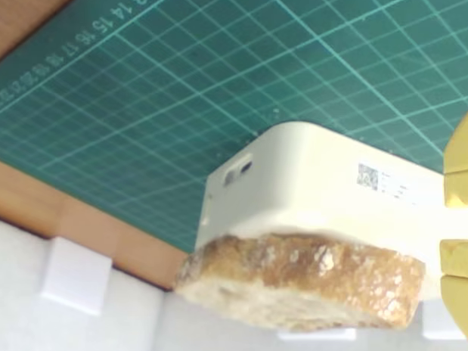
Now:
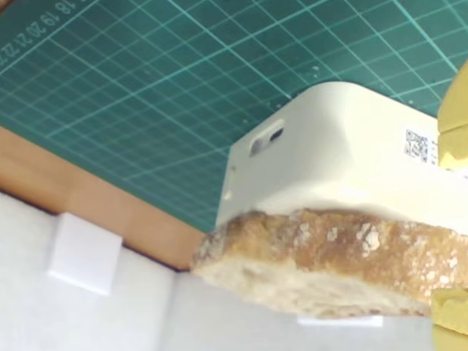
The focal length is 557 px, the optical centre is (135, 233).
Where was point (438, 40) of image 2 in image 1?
[379, 87]
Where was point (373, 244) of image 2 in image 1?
[328, 264]
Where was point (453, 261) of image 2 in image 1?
[397, 278]
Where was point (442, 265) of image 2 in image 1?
[388, 282]
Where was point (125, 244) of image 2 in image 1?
[115, 266]
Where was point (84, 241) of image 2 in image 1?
[76, 263]
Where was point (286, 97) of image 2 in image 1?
[253, 135]
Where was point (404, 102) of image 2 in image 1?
[356, 139]
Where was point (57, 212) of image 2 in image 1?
[49, 237]
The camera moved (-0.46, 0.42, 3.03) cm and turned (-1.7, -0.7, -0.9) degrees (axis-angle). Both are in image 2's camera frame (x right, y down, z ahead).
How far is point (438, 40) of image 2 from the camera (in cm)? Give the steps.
Same point in image 1: (379, 87)
Lens distortion: small
Without the rotation = (379, 87) rotated by (1.7, 0.7, 0.9) degrees = (392, 72)
Disparity in x = 392 - 438 = -46 px
Pixels from centre = 392 - 135 = 257 px
Depth = (focal length * move right - pixels from centre * move ahead) / disparity = (557 * (-0.46) - 257 * 3.03) / (-46) = (-256.22 - 778.71) / (-46) = -1034.93 / (-46) = 22.5 cm
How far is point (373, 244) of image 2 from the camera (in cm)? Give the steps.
Same point in image 1: (328, 264)
Lens distortion: small
Without the rotation = (328, 264) rotated by (1.7, 0.7, 0.9) degrees = (335, 251)
Disparity in x = 335 - 373 = -38 px
Pixels from centre = 335 - 135 = 200 px
Depth = (focal length * move right - pixels from centre * move ahead) / disparity = (557 * (-0.46) - 200 * 3.03) / (-38) = (-256.22 - 606) / (-38) = -862.22 / (-38) = 22.7 cm
